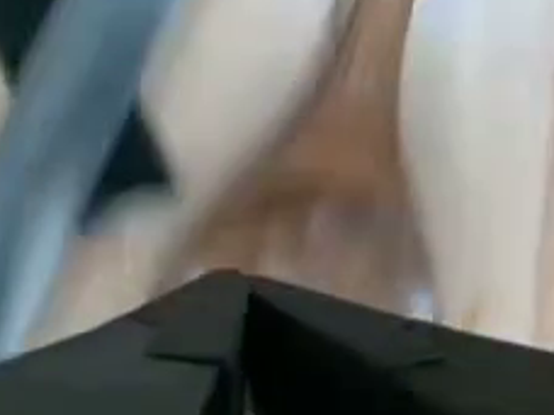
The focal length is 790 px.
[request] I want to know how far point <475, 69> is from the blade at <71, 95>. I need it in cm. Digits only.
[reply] 8
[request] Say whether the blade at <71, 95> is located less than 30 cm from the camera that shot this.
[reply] yes
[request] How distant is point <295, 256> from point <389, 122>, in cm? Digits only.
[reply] 3
